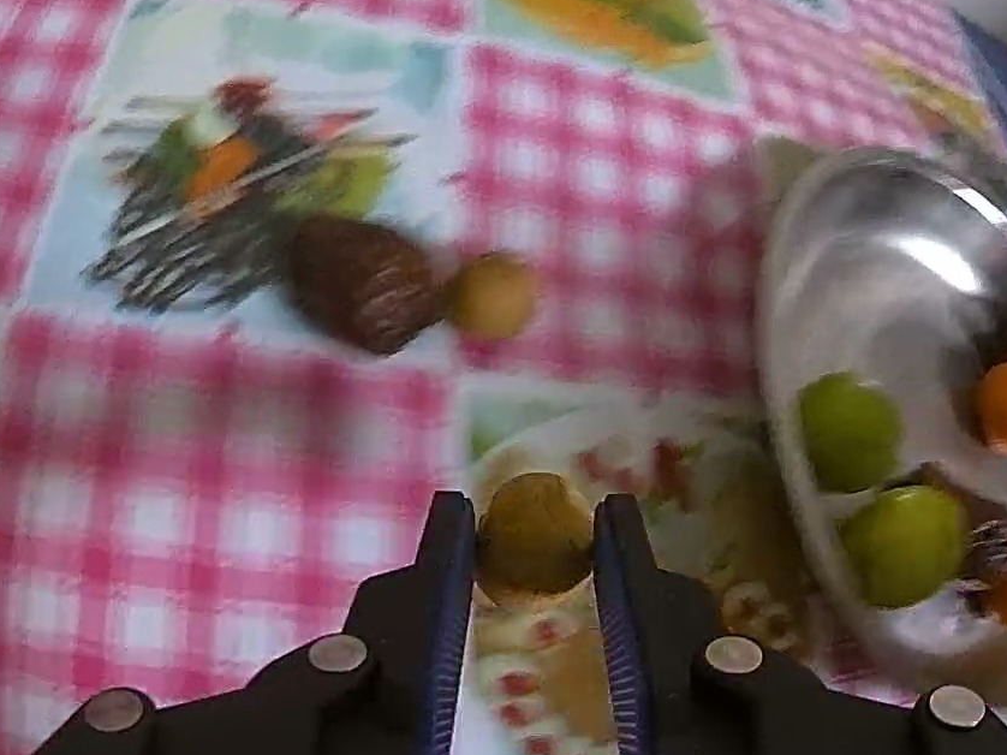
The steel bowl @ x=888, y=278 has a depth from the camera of 29.2 cm.
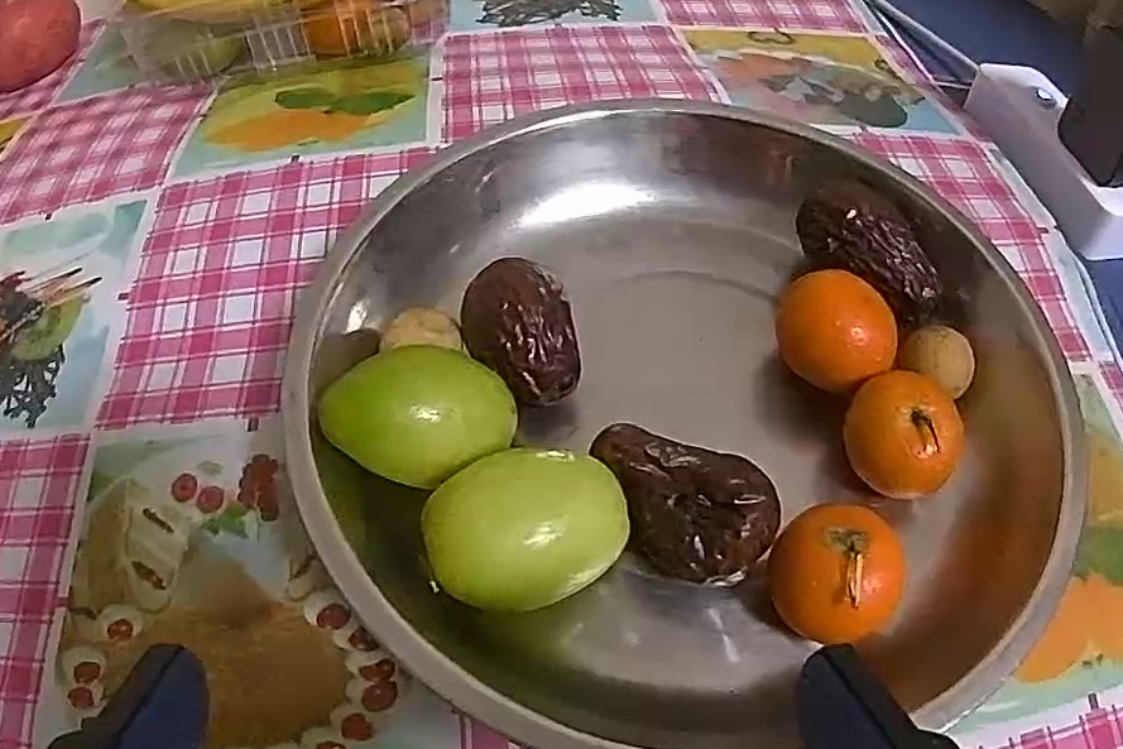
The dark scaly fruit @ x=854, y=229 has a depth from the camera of 22.9 cm.
